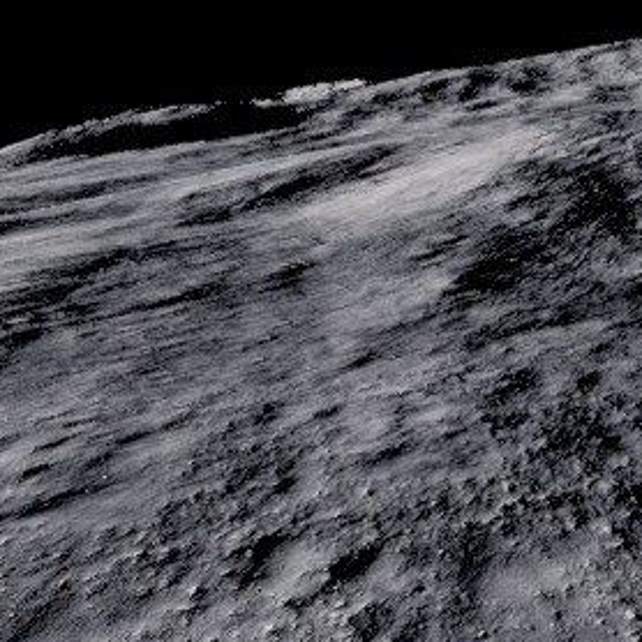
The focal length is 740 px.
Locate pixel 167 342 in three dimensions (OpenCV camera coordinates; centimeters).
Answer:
(-330, 32, 1658)

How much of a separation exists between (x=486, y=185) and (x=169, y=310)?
52.8 ft

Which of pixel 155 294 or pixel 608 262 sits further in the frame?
pixel 155 294

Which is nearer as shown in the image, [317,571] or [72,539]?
[317,571]

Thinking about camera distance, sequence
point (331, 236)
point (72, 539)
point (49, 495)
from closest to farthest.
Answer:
1. point (72, 539)
2. point (49, 495)
3. point (331, 236)

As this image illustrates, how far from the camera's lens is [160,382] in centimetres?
1417

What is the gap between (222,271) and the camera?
75.3 ft

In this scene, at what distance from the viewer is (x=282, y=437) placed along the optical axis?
1110cm

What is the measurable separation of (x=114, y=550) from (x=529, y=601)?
4360 millimetres

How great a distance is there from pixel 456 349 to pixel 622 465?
526cm

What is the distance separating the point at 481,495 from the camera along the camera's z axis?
29.2 feet

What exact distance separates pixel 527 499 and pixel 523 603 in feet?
5.94

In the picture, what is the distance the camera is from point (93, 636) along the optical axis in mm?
7403

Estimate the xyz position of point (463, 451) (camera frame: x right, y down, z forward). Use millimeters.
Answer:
(1844, 1562, 10038)

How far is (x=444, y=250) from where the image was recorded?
21972 millimetres

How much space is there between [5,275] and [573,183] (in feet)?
68.6

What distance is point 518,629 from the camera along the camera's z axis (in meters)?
6.74

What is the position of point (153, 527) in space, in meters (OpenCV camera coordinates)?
(-1.87, 2.20, 9.10)

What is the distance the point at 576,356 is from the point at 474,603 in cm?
699

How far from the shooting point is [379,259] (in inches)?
866

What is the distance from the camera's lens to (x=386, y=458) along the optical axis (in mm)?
10078

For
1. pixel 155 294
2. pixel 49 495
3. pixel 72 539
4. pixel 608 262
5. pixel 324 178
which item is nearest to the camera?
pixel 72 539

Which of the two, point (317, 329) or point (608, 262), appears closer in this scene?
point (317, 329)
